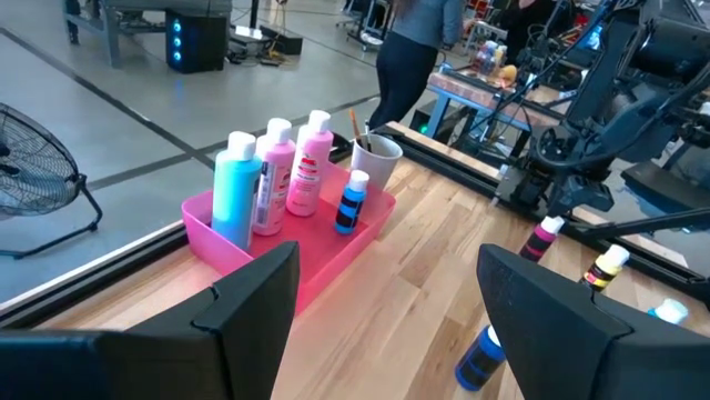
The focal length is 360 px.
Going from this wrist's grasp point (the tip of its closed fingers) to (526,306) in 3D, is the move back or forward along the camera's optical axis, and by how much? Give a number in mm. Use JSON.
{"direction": "back", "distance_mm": 28}

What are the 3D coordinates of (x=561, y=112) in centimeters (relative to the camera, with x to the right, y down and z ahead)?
(96.8, -42.6, 168.7)

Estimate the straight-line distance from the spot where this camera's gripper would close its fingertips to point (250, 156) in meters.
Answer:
0.31

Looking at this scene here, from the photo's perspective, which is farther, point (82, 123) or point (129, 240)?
point (82, 123)

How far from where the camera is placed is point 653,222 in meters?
0.68

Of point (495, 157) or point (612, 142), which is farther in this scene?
point (495, 157)

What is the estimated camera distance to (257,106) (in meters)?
3.07

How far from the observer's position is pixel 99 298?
1.208ft

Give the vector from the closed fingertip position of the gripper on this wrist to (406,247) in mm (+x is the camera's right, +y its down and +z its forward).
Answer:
(68, 51, 464)

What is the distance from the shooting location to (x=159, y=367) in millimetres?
43

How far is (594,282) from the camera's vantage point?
1.831 feet

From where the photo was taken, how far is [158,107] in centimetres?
259.8

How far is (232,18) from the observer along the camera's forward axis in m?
4.37

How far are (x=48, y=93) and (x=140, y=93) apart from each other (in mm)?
543

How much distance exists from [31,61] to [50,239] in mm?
2110

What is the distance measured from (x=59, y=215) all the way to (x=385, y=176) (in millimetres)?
1621

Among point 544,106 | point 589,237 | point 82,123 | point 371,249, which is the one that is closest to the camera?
point 371,249

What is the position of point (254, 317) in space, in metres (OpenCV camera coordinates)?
(-0.021, 0.023, 0.073)

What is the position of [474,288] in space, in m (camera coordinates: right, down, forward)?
(0.174, 0.127, 0.534)

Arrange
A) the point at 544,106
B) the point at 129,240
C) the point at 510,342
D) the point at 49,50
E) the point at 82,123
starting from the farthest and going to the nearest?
the point at 49,50
the point at 82,123
the point at 544,106
the point at 129,240
the point at 510,342

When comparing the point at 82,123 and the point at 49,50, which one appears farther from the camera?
the point at 49,50

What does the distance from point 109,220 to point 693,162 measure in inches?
133.64

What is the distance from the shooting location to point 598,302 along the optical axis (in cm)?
6.9

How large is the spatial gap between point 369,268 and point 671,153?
9.376 ft

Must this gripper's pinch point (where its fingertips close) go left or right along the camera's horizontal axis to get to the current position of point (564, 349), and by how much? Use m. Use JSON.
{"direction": "right", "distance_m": 0.030}

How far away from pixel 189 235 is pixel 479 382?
37.0 cm

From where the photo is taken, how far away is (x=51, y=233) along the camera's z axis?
1435 mm
